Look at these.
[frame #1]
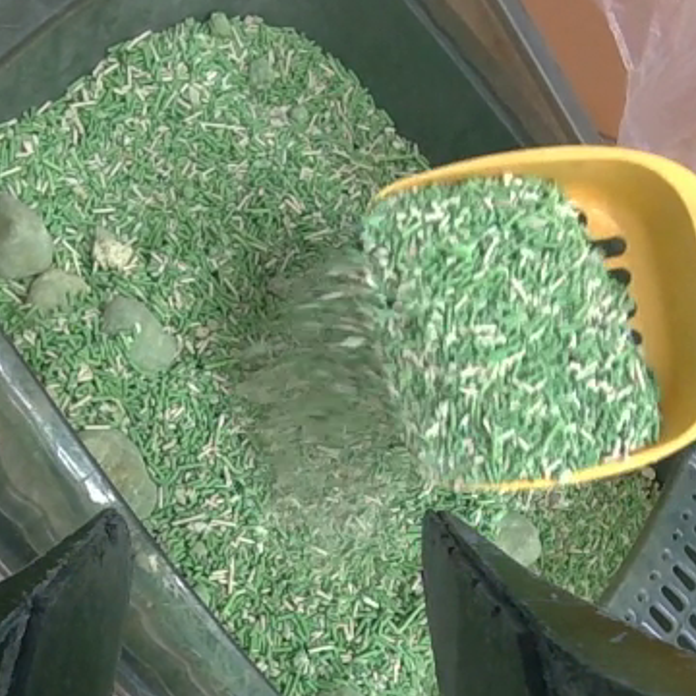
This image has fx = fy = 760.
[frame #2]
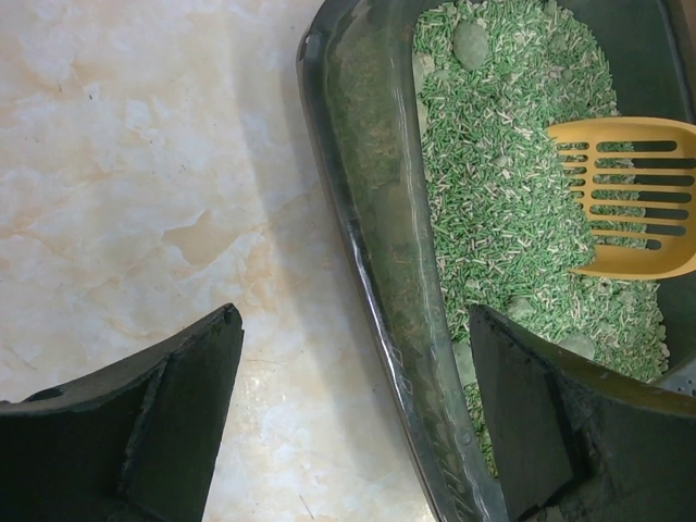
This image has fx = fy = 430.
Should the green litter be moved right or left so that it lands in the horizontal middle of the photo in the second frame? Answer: left
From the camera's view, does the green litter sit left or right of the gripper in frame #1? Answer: left
